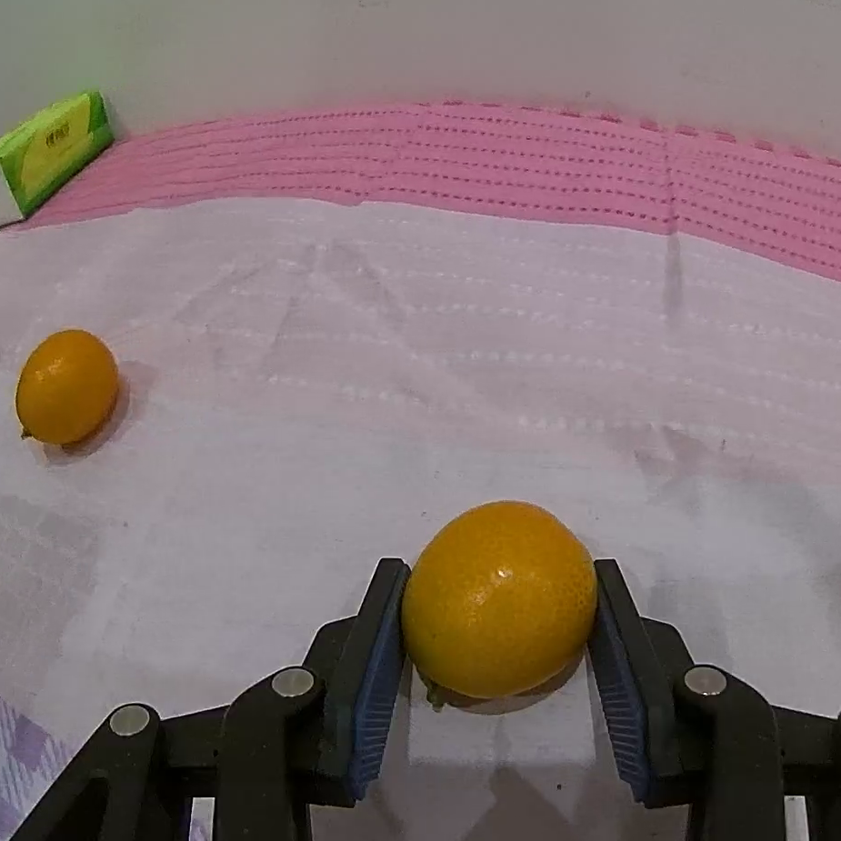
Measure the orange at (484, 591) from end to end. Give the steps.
True span ≈ 3.5 cm
Edges: (432, 539), (562, 668)
Span in pixels = √((562 − 432)² + (668 − 539)²) = 183 px
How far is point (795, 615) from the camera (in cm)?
11.8
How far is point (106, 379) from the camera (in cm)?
15.3
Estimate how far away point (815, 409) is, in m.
0.161
